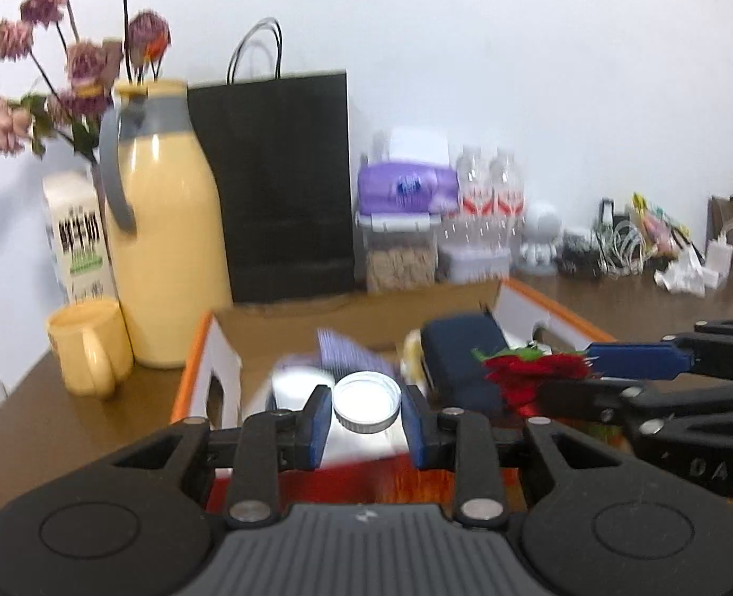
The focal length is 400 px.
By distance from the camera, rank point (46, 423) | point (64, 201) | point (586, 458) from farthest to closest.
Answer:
point (64, 201) > point (46, 423) > point (586, 458)

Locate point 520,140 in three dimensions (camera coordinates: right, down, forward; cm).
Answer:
(28.8, -29.3, 65.9)

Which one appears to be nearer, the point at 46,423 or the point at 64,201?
the point at 46,423

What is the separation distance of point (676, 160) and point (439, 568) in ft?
3.651

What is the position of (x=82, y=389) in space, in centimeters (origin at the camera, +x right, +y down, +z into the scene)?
(-30.7, 9.9, 34.0)

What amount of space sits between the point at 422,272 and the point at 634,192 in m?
0.609

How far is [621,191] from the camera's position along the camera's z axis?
2.416ft

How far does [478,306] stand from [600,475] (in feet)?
1.288

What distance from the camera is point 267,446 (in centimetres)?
8.5

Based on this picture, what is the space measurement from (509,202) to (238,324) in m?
0.494

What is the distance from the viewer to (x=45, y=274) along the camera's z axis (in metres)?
0.563

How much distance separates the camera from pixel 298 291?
1.829ft

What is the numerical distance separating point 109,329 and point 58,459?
0.497ft

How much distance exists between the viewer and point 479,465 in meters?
0.075

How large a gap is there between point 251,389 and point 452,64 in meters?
0.601

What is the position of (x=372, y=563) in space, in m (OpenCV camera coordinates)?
(0.001, 0.038, 0.048)

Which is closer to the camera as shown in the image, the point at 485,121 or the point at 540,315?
the point at 540,315

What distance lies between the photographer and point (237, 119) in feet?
1.552

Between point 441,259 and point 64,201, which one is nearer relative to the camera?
point 64,201

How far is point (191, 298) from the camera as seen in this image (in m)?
0.399

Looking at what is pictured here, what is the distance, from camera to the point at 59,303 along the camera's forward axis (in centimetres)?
58.6

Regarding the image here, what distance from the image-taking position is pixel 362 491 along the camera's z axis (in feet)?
0.643

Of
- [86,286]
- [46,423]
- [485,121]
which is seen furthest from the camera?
[485,121]
